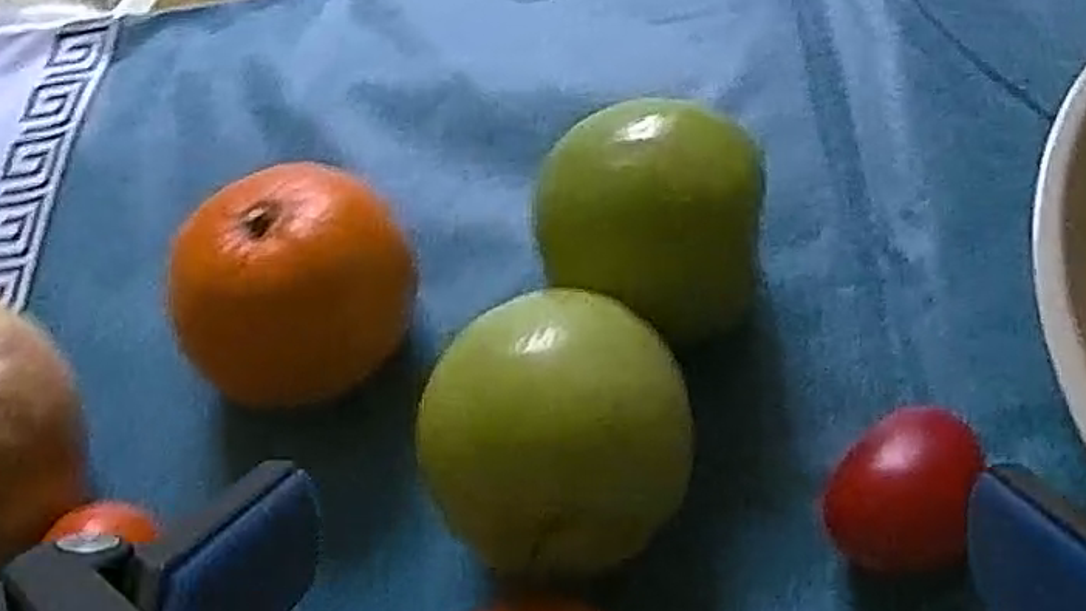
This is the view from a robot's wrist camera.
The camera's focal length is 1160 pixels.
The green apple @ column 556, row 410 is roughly 5 cm across.
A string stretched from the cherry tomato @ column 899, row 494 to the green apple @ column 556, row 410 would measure 7 cm.
